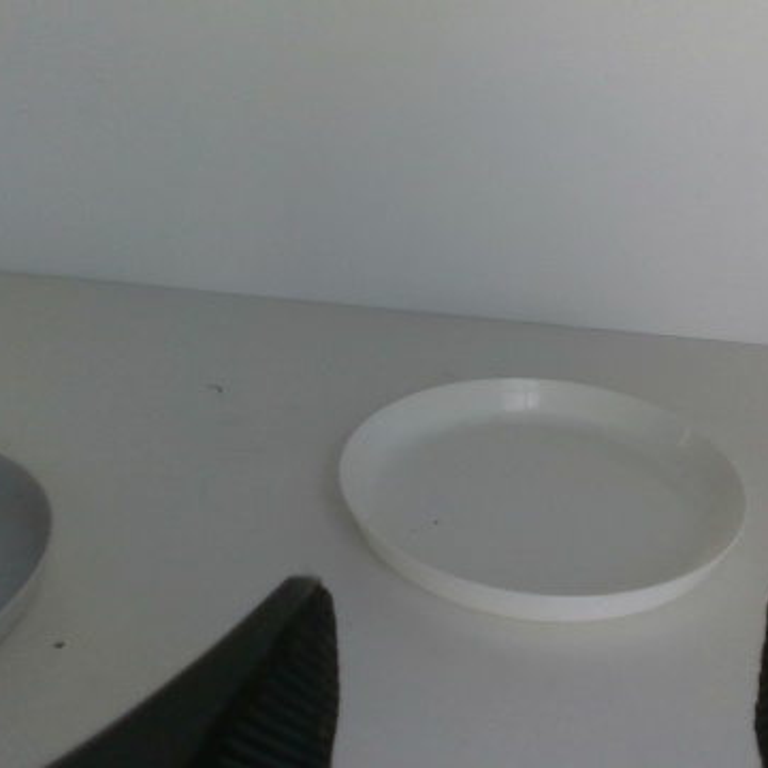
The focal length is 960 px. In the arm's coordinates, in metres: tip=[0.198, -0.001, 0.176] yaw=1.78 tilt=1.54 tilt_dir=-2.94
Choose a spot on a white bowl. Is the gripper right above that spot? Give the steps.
White bowl: at (545, 496)
Where the gripper would land: below the image
Offset right in the image: about 0.018 m
Offset up in the image: about 0.307 m
Image right, in the arm's axes = (cos(yaw), sin(yaw)) = (cos(1.78), sin(1.78)) = (-0.208, 0.978)
Image up, in the arm's axes = (-sin(yaw), cos(yaw)) = (-0.978, -0.208)
Move = offset right * image right + offset up * image up = 0.018 * (-0.208, 0.978) + 0.307 * (-0.978, -0.208) = (-0.304, -0.046) m
Target = tip + move = (0.198, -0.001) + (-0.304, -0.046) = (-0.106, -0.047) m
Distance to move = sqrt((-0.304)^2 + (-0.046)^2) = 0.307 m
Lined up (within 0.02 m)? 0.307 >= 0.02, so no
